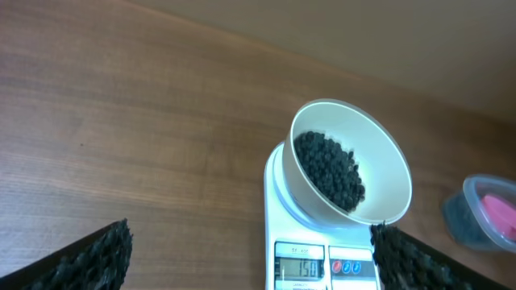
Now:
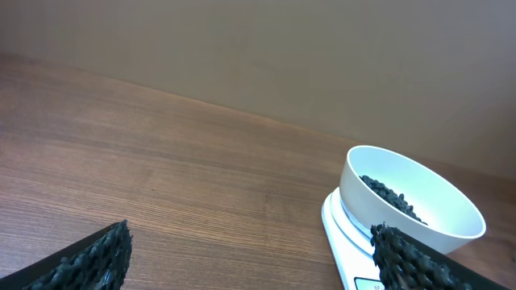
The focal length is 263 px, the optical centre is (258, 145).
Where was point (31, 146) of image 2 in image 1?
out of view
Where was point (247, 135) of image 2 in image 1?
[203, 63]
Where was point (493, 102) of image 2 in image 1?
[496, 35]
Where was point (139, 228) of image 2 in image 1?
[65, 193]
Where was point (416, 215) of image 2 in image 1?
[359, 176]
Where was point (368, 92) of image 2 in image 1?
[356, 12]
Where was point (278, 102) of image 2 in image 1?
[247, 17]
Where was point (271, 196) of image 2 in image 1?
[216, 146]
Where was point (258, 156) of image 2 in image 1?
[211, 93]
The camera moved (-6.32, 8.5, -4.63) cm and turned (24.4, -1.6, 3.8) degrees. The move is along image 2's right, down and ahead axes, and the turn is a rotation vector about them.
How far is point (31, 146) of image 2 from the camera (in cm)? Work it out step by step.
Match in image 1: out of view, so can't triangulate
Depth by eye ≈ 33.3 cm
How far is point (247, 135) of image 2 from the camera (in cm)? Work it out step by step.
Match in image 1: (203, 63)
Lens distortion: small
With the camera's turn undone = (203, 63) rotated by (-24.4, 1.6, -3.8) degrees = (211, 181)
Parallax in y = 181 - 135 = 46 px
Pixels from centre = 181 - 145 = 36 px
Depth = (focal length · move down - pixels from centre · move ahead) / parallax = (263 · 8.5 - 36 · (-4.63)) / 46 = (2235.5 - (-166.68)) / 46 = 2402.18 / 46 = 52.2 cm
